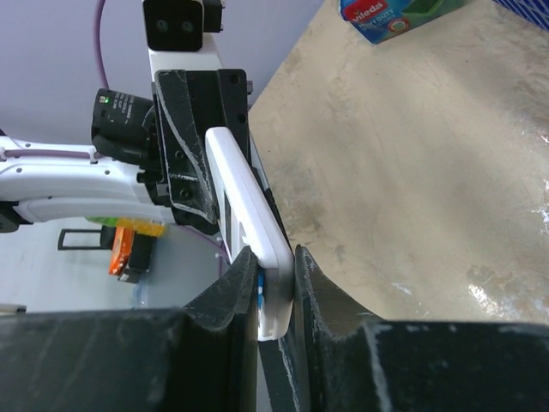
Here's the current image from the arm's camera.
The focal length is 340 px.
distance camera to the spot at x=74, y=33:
21.3 inches
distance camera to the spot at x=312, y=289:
3.6 inches
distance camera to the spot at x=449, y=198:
12.4 inches
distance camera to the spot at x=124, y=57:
22.9 inches
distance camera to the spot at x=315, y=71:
21.2 inches
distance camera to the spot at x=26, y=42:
21.1 inches
